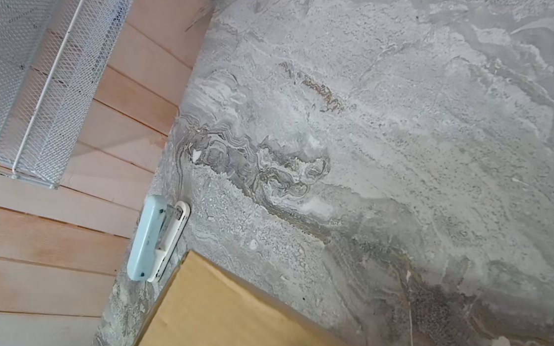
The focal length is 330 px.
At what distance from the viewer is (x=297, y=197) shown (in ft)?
1.08

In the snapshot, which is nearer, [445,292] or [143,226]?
[445,292]

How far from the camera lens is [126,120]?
0.58 m

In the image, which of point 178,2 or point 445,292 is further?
point 178,2

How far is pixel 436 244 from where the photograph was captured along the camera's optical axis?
0.23m

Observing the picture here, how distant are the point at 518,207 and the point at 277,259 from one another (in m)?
0.20

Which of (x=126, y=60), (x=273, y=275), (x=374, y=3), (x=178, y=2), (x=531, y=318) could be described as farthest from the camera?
(x=178, y=2)

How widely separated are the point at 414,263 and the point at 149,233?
31.4cm

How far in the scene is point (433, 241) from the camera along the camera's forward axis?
230mm

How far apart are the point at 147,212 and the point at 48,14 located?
290 mm

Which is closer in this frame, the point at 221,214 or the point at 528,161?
the point at 528,161

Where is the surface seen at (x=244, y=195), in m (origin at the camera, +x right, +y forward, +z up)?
(-0.038, 0.384, -0.025)

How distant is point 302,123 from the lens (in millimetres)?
357

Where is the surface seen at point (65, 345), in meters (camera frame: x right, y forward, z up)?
(-0.362, 0.565, -0.278)

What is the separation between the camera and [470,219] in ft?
0.72

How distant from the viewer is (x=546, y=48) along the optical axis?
8.80 inches

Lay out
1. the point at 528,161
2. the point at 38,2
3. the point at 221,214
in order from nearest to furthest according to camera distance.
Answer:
the point at 528,161 → the point at 221,214 → the point at 38,2

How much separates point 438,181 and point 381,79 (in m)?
0.11

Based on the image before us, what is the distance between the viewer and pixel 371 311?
0.794 ft

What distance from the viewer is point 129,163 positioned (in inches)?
23.18

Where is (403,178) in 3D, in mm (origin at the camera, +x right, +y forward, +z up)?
(100, 261, -5)

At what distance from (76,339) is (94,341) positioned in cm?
10.1

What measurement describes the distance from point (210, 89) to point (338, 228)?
31.9 cm
